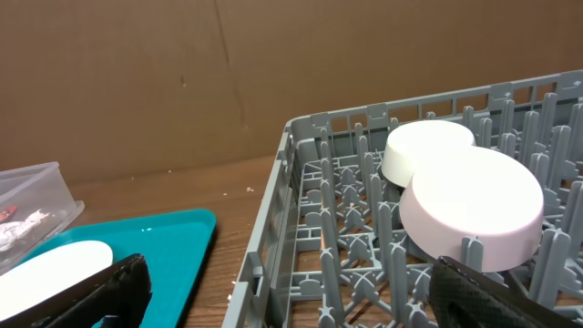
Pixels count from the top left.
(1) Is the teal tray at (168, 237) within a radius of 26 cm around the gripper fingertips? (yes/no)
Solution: No
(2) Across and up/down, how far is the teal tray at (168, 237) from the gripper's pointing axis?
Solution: Left: 18.2 cm / down: 21.5 cm
